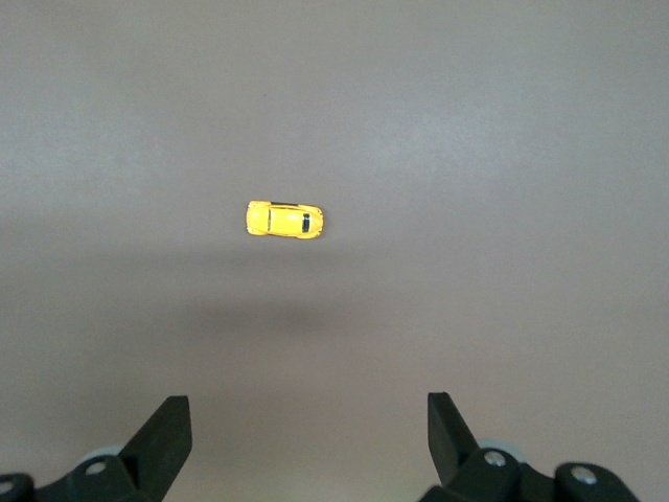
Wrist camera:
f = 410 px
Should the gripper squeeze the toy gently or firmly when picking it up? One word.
Gently
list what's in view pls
yellow toy car, plain grey surface, two black gripper fingers
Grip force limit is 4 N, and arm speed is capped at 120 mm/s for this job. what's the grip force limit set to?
The grip force limit is 4 N.
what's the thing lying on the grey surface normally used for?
It's a toy for kids to play with or for collectors to display.
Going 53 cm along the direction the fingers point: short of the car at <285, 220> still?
No.
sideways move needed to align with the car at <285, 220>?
6 cm left.
